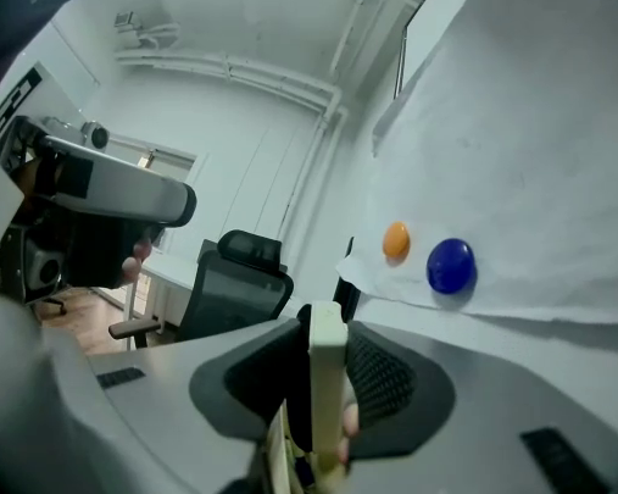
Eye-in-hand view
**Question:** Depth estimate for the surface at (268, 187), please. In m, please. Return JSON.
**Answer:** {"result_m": 1.81}

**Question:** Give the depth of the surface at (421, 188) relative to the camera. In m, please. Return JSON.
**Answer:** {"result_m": 0.12}

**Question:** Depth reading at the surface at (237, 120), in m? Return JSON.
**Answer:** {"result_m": 1.76}

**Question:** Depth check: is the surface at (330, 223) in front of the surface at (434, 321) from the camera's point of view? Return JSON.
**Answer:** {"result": false}

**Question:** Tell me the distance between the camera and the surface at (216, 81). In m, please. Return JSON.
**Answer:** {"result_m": 1.70}

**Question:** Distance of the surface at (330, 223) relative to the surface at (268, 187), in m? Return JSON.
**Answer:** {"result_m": 0.74}

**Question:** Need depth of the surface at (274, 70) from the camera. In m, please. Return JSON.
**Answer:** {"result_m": 1.39}

